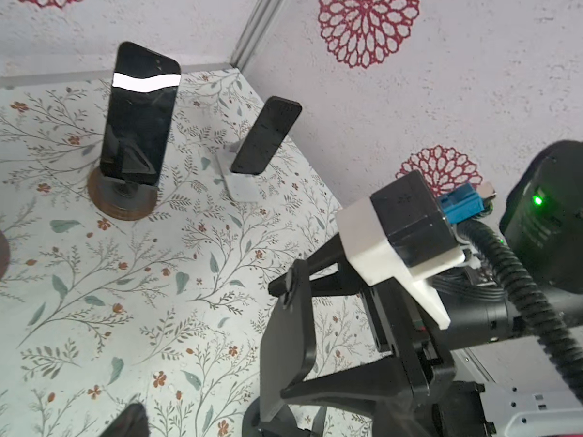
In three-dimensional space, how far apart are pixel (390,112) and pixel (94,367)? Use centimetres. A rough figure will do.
Roughly 68 centimetres.
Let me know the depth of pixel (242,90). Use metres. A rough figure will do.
Roughly 0.78 metres.
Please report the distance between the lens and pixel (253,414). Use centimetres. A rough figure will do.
Roughly 41 centimetres.
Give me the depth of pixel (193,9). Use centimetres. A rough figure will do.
Roughly 64 centimetres.
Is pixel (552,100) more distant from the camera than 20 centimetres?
Yes.
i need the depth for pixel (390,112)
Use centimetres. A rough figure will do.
Roughly 73 centimetres.
